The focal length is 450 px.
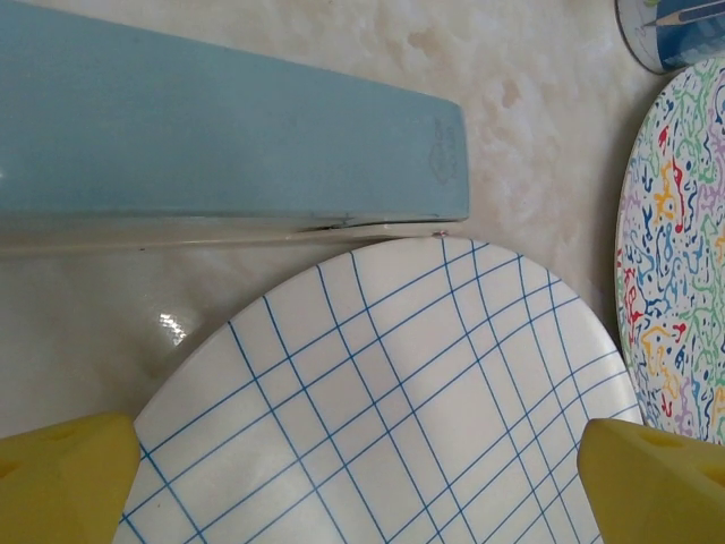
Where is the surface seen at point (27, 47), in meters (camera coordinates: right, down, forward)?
(-0.050, -0.035, 0.067)

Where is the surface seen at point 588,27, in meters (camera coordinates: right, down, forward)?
(0.118, -0.125, 0.223)

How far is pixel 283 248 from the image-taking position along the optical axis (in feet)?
0.491

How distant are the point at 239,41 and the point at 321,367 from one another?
0.112m

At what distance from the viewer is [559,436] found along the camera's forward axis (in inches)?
8.21

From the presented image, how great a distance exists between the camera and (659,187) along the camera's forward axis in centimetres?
23.9

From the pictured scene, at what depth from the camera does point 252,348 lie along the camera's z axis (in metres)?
0.143

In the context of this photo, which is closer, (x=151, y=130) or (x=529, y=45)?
(x=151, y=130)

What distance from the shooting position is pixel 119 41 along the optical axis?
7.4cm

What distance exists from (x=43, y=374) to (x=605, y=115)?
0.263 metres

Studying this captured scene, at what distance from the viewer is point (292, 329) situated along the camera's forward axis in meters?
0.149

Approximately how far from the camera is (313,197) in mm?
97

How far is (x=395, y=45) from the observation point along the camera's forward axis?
17.1cm

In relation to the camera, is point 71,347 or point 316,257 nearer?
point 71,347

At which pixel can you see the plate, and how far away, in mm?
(397, 397), 169 mm

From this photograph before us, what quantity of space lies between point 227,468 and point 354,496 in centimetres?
4.9

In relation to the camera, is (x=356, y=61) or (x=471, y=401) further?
(x=471, y=401)

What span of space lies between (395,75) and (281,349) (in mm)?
111
